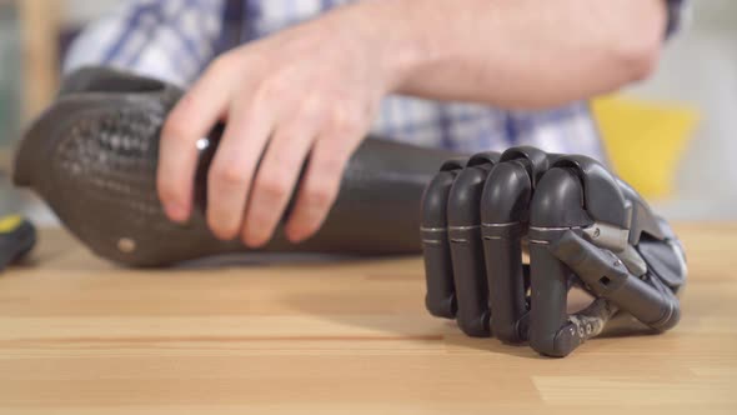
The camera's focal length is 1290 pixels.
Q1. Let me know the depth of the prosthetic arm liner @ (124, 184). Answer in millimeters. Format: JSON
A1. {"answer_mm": 791}

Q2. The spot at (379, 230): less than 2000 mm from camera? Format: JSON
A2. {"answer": true}

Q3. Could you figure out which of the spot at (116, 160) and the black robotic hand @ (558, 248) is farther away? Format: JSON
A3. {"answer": "spot at (116, 160)"}

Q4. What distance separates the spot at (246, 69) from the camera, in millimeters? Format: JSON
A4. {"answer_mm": 777}

